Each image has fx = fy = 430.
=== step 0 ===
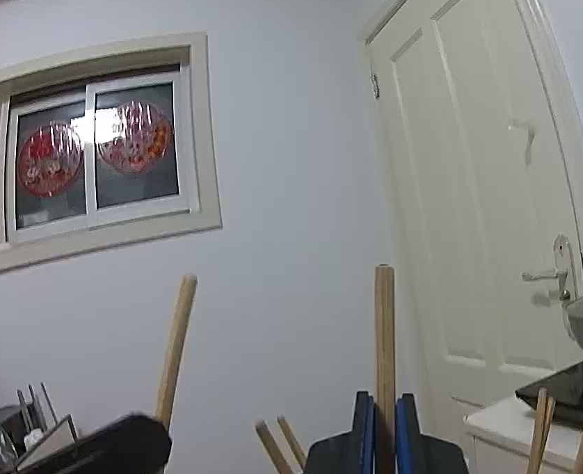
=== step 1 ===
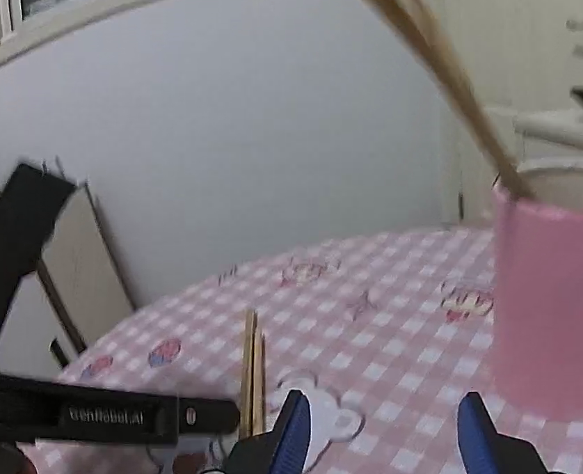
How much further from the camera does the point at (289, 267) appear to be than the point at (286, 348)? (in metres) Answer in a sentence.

Compared with the point at (286, 348), the point at (289, 267) is farther from the lens by 0.11 metres.

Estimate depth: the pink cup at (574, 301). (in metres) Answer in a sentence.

Along the camera's viewing axis, the pink cup at (574, 301) is 0.14 metres out.

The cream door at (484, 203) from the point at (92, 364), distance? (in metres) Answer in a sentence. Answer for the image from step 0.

The actual distance between the cream door at (484, 203) and the point at (92, 364) is close to 1.42 metres.

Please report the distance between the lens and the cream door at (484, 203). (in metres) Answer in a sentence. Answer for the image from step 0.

Looking through the camera, the cream door at (484, 203) is about 1.16 metres away.

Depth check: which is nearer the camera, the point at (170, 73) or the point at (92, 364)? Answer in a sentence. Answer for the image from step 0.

Measured from the camera, the closer of the point at (170, 73) and the point at (92, 364) is the point at (92, 364).

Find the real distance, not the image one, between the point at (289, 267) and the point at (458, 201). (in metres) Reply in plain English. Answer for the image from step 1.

Straight-line distance, the point at (289, 267) to the point at (458, 201): 1.46 metres.

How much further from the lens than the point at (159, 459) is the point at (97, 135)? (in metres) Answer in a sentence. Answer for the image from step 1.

With the point at (159, 459) set to zero depth, the point at (97, 135) sits at 1.20 metres.

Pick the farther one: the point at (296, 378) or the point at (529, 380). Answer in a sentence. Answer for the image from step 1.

From the camera's viewpoint, the farther of the point at (296, 378) and the point at (529, 380) is the point at (296, 378).

